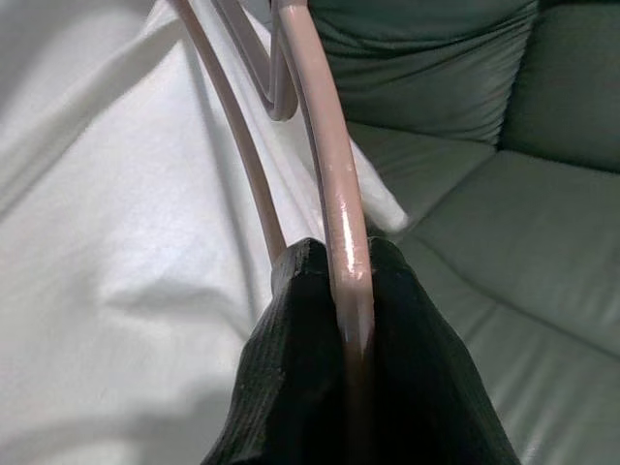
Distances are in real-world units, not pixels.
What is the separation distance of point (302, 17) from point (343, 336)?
59mm

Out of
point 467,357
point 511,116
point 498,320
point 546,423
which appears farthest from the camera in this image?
point 511,116

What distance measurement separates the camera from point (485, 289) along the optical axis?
0.509 m

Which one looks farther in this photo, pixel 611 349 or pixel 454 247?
pixel 454 247

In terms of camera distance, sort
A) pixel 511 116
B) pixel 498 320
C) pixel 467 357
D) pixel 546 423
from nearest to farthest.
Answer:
pixel 467 357 → pixel 546 423 → pixel 498 320 → pixel 511 116

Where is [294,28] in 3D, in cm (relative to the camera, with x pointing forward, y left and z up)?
(7.2, 0.3, 3.7)

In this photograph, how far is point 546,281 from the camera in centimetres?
48.8

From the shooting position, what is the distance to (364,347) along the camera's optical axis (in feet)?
0.205

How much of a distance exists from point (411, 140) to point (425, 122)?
0.047 metres

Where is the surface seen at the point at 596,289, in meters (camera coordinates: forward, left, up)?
(0.464, -0.343, -0.073)

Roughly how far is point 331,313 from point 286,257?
24 mm

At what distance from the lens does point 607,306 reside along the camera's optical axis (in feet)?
1.467

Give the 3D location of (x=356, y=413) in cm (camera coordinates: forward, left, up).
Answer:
(6.2, -0.7, -3.0)

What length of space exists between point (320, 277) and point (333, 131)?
0.027 meters

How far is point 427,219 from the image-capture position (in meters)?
0.627

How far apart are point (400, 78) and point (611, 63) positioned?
354 millimetres

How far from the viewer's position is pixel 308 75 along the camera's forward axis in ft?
0.231

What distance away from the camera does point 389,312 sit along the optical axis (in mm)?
63

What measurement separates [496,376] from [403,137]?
541 mm

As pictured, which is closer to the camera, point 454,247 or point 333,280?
point 333,280

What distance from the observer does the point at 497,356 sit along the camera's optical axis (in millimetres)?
432

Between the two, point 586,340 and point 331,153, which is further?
point 586,340

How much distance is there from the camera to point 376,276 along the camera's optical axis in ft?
0.230
